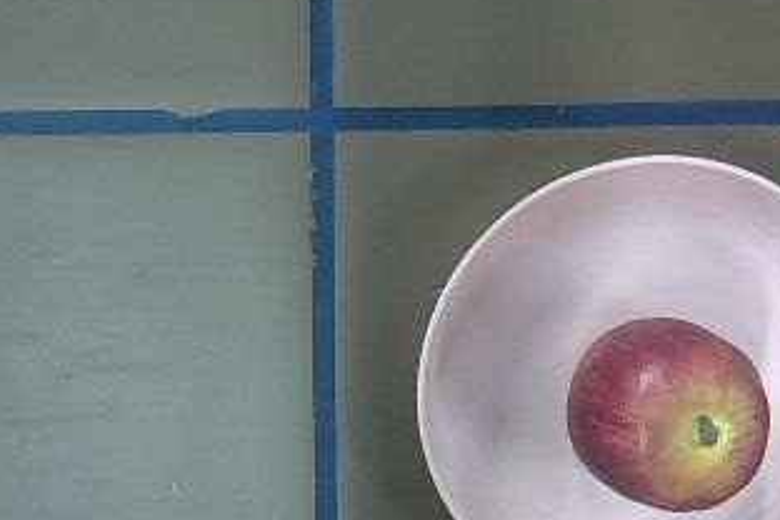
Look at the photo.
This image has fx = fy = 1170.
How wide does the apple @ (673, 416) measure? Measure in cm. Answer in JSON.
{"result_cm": 7.6}
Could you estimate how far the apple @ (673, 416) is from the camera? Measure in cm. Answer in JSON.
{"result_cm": 43.8}
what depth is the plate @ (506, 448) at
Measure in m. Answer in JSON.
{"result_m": 0.508}
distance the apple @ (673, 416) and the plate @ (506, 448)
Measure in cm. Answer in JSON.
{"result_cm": 9.0}
